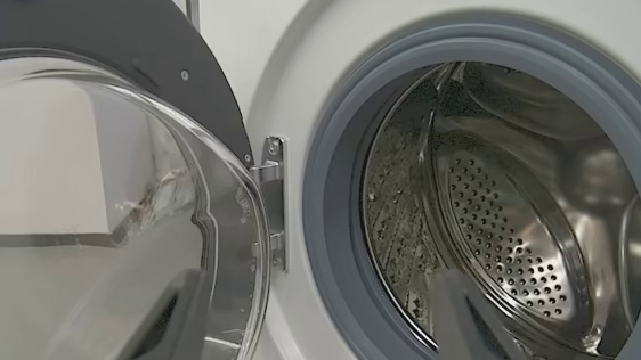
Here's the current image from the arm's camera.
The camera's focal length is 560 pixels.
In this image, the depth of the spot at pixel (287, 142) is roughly 0.572 m.
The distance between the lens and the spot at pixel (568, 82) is 0.380 m.
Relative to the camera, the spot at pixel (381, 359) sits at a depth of 0.534 m.
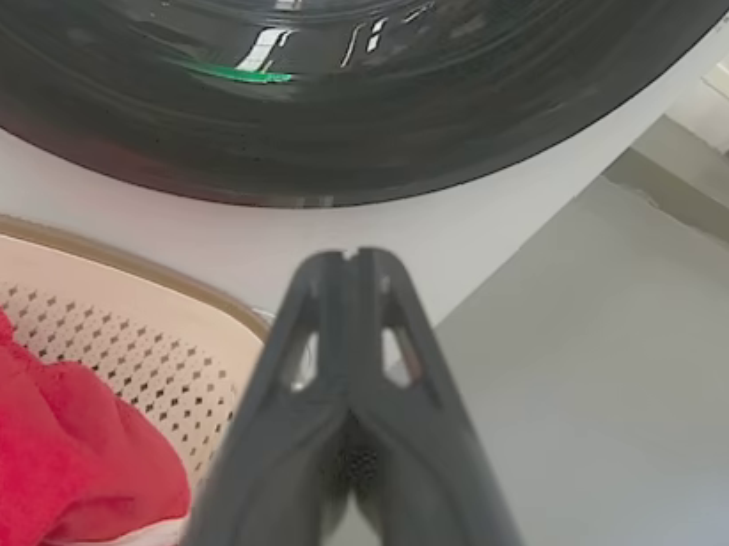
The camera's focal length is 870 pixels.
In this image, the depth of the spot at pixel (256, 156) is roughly 0.481 m.
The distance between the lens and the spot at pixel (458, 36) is 0.463 m.
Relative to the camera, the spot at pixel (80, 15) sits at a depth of 0.438 m.
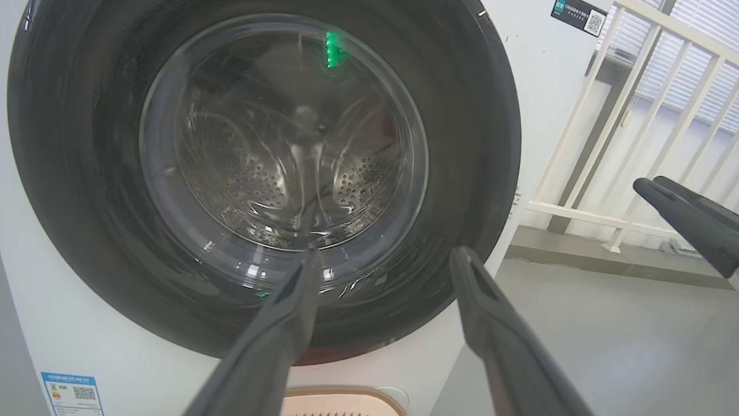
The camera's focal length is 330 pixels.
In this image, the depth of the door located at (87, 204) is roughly 0.340 m.
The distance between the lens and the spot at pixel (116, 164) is 0.354 m.
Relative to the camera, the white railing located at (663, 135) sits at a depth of 1.411 m.
